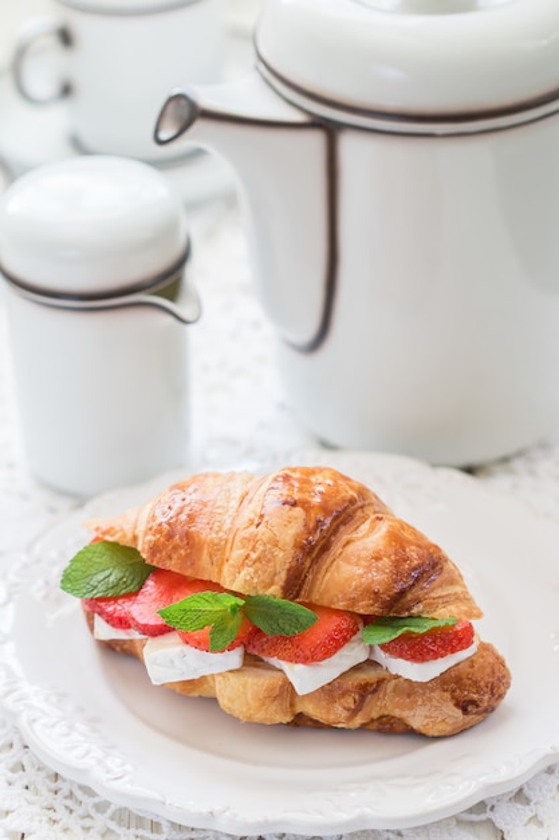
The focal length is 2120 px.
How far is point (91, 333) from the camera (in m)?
0.775
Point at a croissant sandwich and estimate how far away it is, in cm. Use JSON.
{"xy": [291, 604], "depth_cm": 67.6}
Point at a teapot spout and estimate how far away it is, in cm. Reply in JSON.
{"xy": [272, 193], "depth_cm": 76.6}
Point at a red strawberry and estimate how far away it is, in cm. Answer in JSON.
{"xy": [308, 639], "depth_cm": 67.9}
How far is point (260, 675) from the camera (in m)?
0.688
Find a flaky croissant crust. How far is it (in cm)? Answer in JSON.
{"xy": [294, 542], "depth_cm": 68.2}
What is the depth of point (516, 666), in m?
0.716
